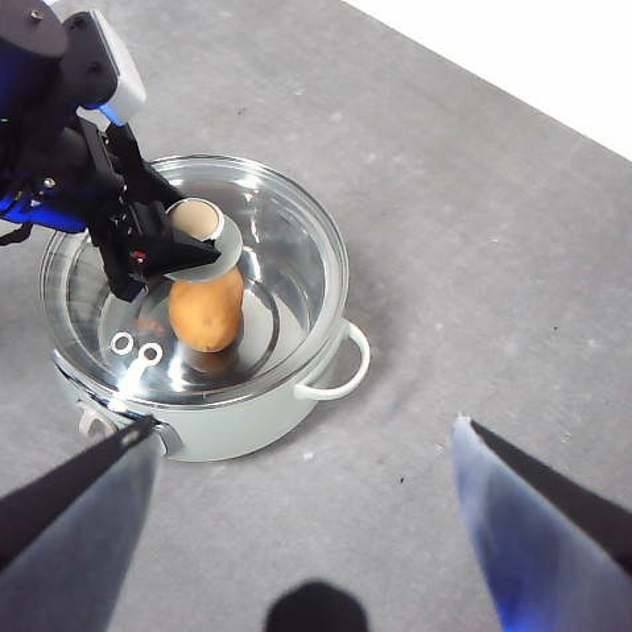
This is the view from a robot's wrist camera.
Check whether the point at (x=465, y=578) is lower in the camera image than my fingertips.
Yes.
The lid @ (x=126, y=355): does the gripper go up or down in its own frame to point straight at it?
Down.
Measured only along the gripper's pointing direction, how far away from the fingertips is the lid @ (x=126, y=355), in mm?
307 mm.
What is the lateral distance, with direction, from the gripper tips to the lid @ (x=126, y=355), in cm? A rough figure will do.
Left: 14 cm.
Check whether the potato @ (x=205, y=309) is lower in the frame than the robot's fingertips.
No.
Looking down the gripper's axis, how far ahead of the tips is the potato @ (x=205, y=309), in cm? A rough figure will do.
34 cm.
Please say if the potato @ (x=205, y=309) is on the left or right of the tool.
Left.
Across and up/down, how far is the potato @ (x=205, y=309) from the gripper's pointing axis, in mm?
Left: 84 mm / down: 101 mm.
